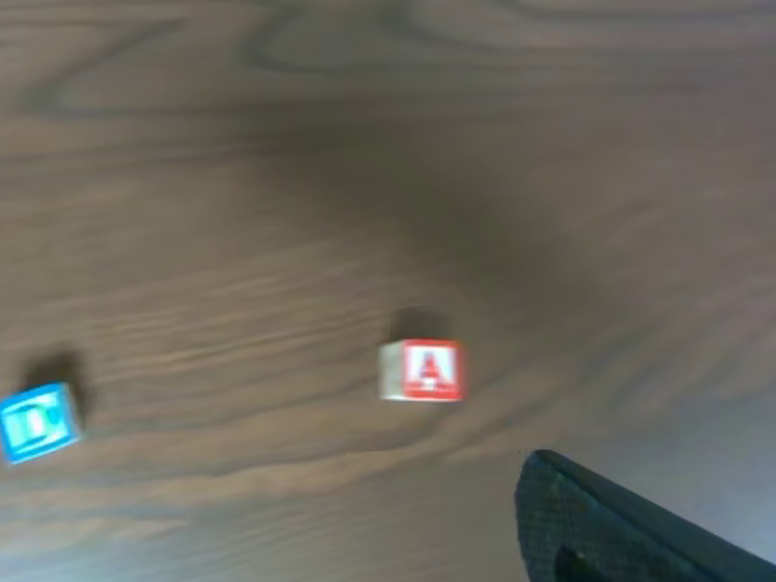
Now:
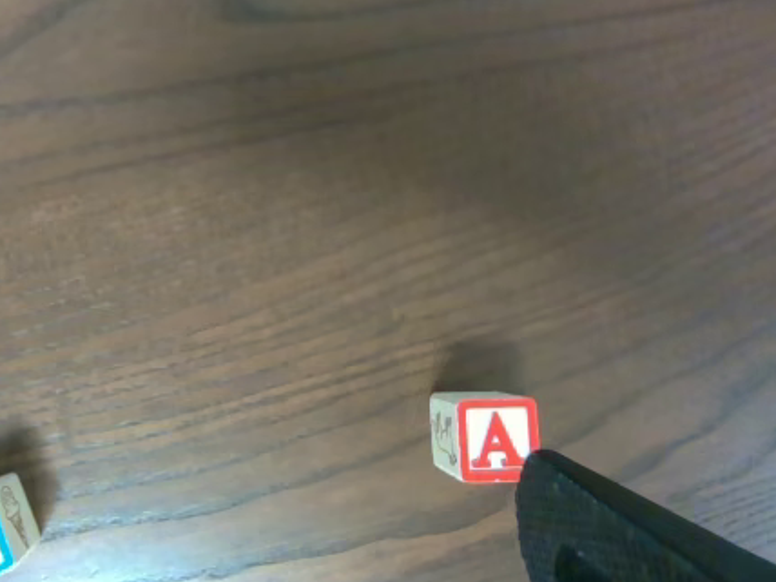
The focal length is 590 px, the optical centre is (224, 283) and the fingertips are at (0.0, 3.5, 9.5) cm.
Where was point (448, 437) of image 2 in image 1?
[396, 370]
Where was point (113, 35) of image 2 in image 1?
[160, 67]
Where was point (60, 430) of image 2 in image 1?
[102, 354]
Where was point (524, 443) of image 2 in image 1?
[450, 374]
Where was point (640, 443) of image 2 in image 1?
[533, 394]
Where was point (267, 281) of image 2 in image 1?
[266, 255]
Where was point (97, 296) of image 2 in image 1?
[137, 256]
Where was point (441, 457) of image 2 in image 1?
[391, 387]
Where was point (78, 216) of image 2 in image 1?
[125, 196]
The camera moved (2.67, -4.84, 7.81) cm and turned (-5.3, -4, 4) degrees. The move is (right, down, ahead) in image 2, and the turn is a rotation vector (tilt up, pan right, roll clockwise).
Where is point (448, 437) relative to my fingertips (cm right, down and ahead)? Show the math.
Match in image 1: (396, 370)
Lens distortion: small
With the camera's turn undone = (396, 370) rotated by (5.3, 4, -4) degrees = (444, 302)
Disparity in y = 302 - 437 = -135 px
Pixels from centre = 302 - 283 = 19 px
Depth = (focal length * move down - pixels from centre * move ahead) / disparity = (590 * (-4.84) - 19 * 7.81) / (-135) = (-2855.6 - 148.39) / (-135) = -3003.99 / (-135) = 22.3 cm
Right of the camera = (x - centre x) * depth / focal length = (448 - 224) * 22.3 / 590 = 8.5 cm
Down from the camera = (y - centre y) * depth / focal length = (437 - 283) * 22.3 / 590 = 5.8 cm
From the fingertips = (right, down, depth) - fingertips = (8.5, 5.8, 22.3) - (0.0, 3.5, 9.5) = (8.5, 2.3, 12.8) cm
Between the fingers? no
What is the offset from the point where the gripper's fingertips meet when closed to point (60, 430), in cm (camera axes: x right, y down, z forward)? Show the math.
Match in image 1: (102, 354)
Lens distortion: small
With the camera's turn undone = (102, 354) rotated by (5.3, 4, -4) degrees = (148, 305)
Disparity in y = 305 - 430 = -125 px
Pixels from centre = 305 - 283 = 22 px
Depth = (focal length * move down - pixels from centre * move ahead) / disparity = (590 * (-4.84) - 22 * 7.81) / (-125) = (-2855.6 - 171.82) / (-125) = -3027.42 / (-125) = 24.2 cm
Right of the camera = (x - centre x) * depth / focal length = (60 - 224) * 24.2 / 590 = -6.7 cm
Down from the camera = (y - centre y) * depth / focal length = (430 - 283) * 24.2 / 590 = 6.0 cm
From the fingertips = (right, down, depth) - fingertips = (-6.7, 6.0, 24.2) - (0.0, 3.5, 9.5) = (-6.7, 2.5, 14.7) cm
Between the fingers? no
